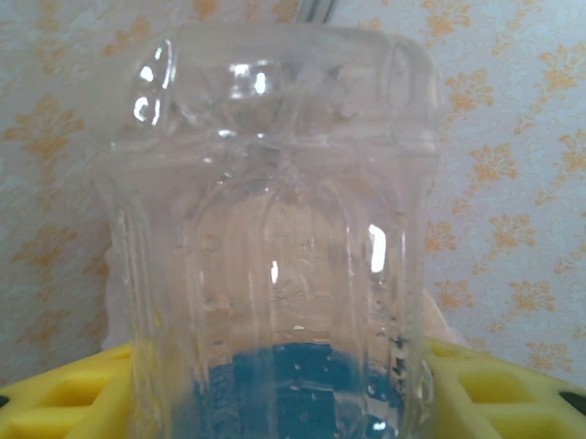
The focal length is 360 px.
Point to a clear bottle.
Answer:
[275,229]

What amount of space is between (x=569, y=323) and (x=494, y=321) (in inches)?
3.34

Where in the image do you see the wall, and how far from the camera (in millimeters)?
(513,183), 443 millimeters

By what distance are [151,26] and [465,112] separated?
14.31 inches

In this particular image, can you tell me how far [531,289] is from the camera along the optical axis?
0.474 m

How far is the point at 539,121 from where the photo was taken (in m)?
0.409

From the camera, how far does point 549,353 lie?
0.489m

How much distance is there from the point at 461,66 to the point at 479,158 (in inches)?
4.51

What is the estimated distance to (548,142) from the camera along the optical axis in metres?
0.411

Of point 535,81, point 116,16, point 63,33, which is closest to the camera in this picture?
point 63,33

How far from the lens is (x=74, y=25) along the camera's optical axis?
0.245m

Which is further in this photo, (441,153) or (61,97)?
(441,153)

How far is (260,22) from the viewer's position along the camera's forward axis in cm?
41.1

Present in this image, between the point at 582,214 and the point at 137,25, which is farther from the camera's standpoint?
the point at 582,214

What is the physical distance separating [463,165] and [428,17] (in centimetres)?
18.4

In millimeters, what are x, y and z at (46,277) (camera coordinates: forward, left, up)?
(358, 243, -57)

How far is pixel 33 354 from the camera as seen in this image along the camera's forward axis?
0.410 metres

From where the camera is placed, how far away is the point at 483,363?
2.81 inches

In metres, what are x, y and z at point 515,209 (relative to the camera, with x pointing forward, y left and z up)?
(0.452, -0.287, 0.013)
